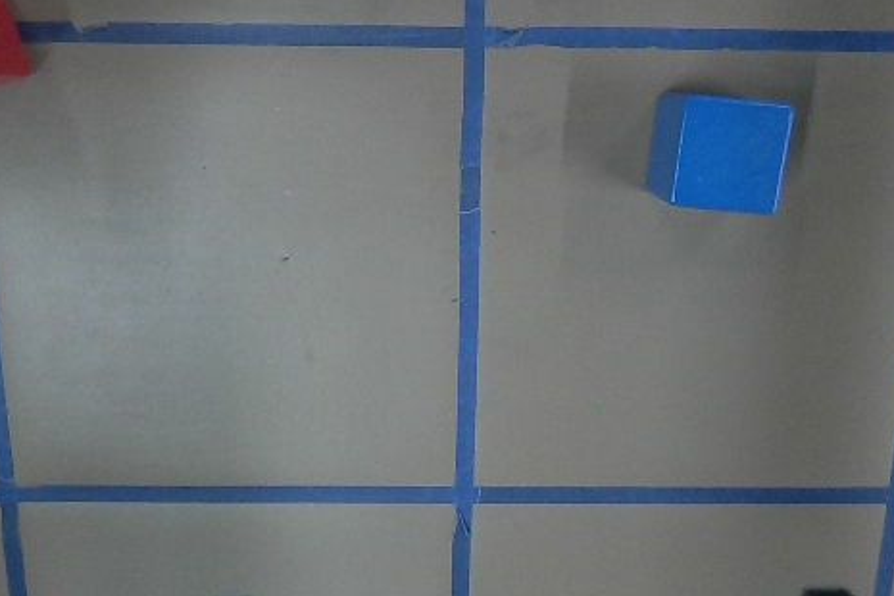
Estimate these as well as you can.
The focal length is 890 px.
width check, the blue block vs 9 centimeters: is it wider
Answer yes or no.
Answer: no
